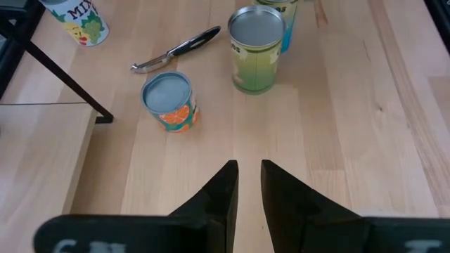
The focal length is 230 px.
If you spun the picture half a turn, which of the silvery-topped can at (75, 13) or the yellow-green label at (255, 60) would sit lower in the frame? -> the silvery-topped can
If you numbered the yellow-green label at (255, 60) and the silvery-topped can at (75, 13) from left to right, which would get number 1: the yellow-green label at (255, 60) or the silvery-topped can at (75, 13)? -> the silvery-topped can
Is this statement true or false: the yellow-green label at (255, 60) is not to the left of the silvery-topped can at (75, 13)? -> true
